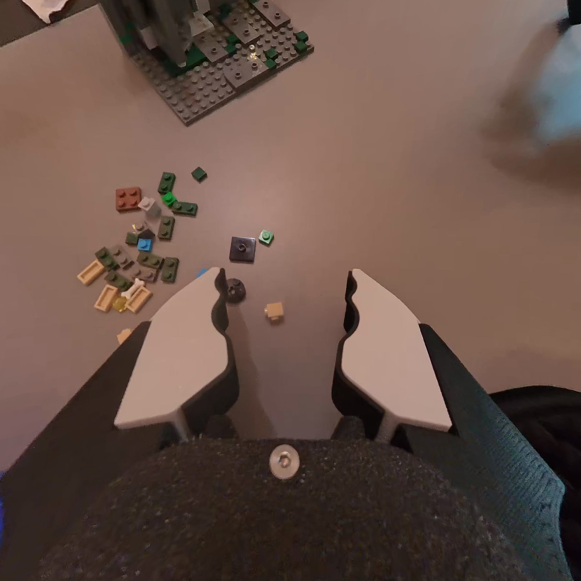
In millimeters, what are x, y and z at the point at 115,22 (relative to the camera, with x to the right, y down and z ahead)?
(-128, -196, 180)

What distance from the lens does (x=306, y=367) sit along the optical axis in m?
0.16

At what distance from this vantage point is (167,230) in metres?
0.17

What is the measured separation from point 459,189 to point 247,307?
17.7cm

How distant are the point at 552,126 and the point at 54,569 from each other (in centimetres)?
33.8

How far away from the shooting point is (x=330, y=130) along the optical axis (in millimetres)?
195

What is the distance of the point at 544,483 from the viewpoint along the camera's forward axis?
0.12 metres

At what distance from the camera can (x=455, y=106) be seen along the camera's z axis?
203 mm

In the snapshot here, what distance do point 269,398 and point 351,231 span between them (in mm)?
122

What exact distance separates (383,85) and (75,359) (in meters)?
0.30

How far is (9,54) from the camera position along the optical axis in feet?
0.67

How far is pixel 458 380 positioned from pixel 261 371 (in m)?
0.11

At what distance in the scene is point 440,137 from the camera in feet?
0.64

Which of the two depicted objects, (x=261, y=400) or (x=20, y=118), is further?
(x=20, y=118)

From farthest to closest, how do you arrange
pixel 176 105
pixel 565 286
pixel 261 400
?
1. pixel 176 105
2. pixel 565 286
3. pixel 261 400

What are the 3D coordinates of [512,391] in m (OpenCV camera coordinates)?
(0.132, 0.060, 0.152)

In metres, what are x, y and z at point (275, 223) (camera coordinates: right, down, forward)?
(-0.011, -0.048, 0.177)

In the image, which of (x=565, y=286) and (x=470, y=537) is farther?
(x=565, y=286)

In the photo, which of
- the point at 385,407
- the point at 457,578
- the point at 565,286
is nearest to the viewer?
the point at 457,578

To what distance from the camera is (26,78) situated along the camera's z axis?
0.20 metres

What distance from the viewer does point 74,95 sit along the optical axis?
196 mm

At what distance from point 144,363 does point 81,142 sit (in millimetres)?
209

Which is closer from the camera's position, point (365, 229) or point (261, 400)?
point (261, 400)
